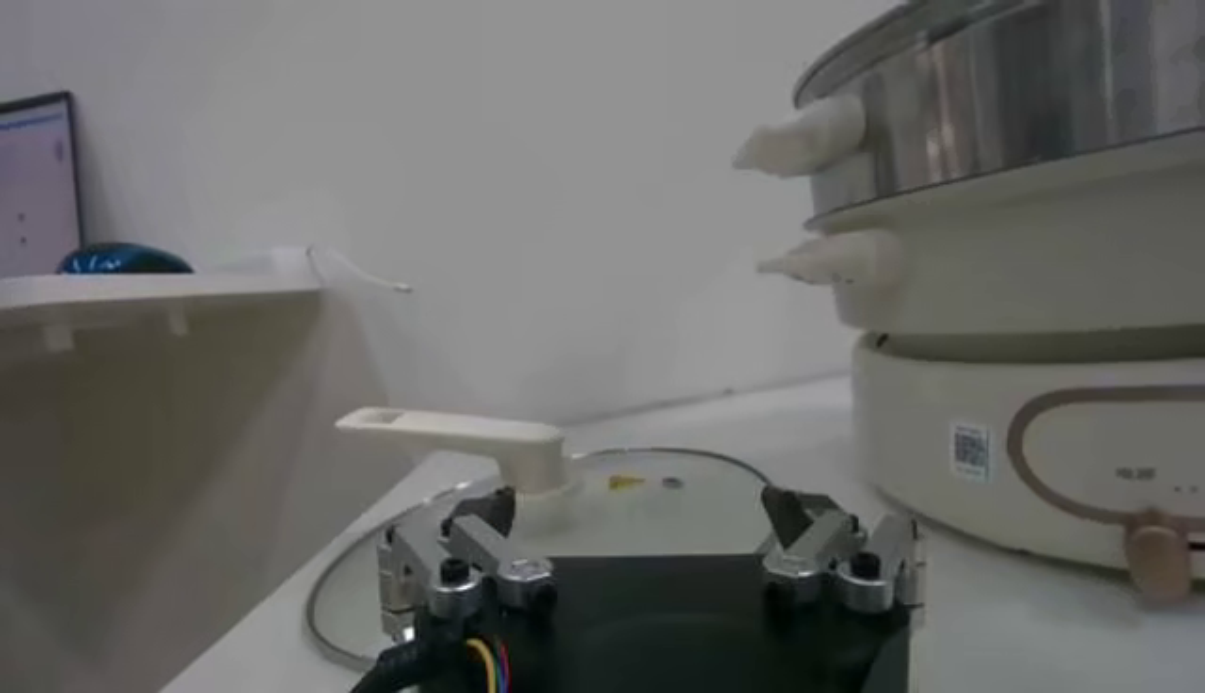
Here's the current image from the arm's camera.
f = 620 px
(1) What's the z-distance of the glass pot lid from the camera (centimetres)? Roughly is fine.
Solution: 41 cm
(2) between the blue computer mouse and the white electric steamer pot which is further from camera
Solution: The blue computer mouse
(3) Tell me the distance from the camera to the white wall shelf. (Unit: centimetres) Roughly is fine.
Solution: 39 cm
